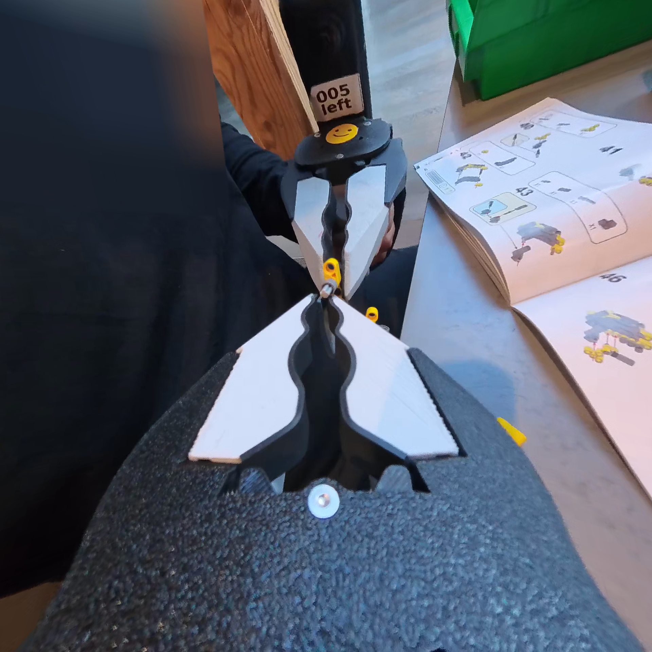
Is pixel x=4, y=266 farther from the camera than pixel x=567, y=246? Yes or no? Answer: No.
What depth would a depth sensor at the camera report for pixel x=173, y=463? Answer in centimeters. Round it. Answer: Around 6 centimetres.
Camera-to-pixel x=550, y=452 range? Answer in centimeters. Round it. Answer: Around 14 centimetres.
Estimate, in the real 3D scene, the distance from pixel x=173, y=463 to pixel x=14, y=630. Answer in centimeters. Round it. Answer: Around 47 centimetres.
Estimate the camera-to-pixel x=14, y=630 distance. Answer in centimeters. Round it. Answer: Around 29 centimetres.
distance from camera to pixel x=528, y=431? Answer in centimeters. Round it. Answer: Around 15 centimetres.
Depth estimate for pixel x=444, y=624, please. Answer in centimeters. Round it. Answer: Around 4 centimetres.
